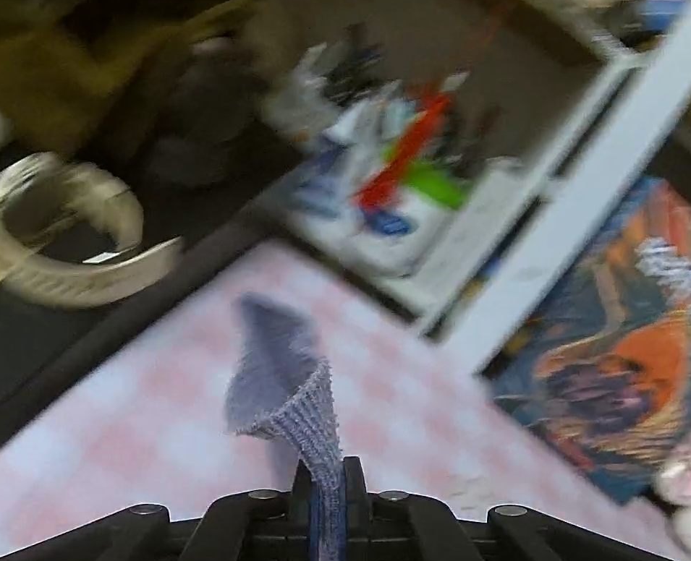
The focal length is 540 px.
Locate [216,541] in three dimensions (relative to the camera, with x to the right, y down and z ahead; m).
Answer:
(-0.021, 0.042, 0.079)

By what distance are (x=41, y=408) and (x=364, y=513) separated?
0.531 ft

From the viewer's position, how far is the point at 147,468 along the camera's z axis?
0.203m

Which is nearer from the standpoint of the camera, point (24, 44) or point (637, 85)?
point (24, 44)

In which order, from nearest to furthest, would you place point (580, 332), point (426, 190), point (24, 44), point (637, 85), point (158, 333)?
point (24, 44) → point (158, 333) → point (637, 85) → point (580, 332) → point (426, 190)

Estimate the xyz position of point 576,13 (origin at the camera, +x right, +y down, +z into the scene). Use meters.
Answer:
(0.194, -0.232, 0.390)

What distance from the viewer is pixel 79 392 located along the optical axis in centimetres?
21.3

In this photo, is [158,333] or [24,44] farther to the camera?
[158,333]

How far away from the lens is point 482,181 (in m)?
0.480

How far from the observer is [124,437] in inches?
8.19

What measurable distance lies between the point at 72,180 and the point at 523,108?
52.2cm

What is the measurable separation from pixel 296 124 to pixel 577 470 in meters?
0.403

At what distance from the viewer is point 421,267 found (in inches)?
20.32

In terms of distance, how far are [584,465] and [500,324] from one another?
14.3 centimetres

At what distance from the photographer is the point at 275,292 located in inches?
15.02

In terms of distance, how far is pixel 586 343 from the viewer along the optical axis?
40.4 cm

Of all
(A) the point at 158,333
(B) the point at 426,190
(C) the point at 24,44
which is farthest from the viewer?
(B) the point at 426,190

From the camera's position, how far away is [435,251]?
50.8 centimetres

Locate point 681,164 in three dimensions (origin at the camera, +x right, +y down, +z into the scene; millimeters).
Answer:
(402, -150, 550)

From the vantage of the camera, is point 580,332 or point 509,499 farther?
point 580,332

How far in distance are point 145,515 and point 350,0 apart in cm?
69.1

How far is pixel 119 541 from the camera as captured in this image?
0.075 meters

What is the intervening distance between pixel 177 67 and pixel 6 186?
0.111 metres
